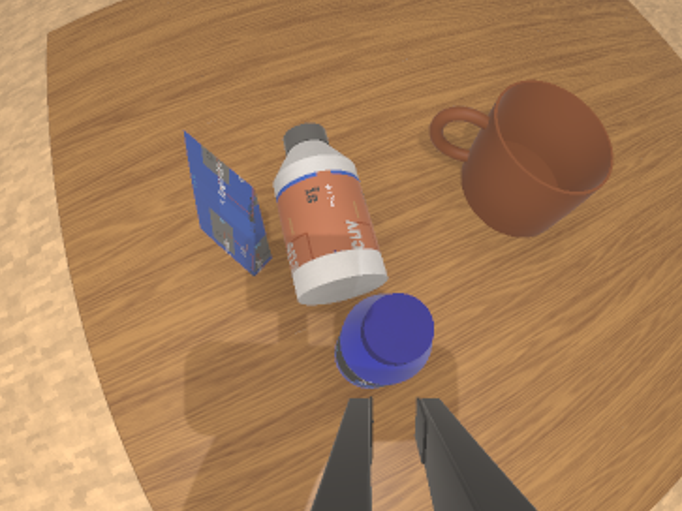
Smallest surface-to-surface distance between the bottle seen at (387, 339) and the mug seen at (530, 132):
10.4 centimetres
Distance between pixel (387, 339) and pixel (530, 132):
23.3 centimetres
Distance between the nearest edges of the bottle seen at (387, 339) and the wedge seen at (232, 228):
6.7 centimetres
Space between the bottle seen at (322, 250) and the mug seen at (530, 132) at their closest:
6.0 centimetres
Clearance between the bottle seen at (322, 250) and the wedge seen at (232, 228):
1.0 centimetres
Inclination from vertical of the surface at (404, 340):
90°
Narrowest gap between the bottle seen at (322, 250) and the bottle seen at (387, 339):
1.6 centimetres
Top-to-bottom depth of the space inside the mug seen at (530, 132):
7.3 centimetres
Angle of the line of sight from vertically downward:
20°
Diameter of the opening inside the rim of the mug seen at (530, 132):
8.7 centimetres
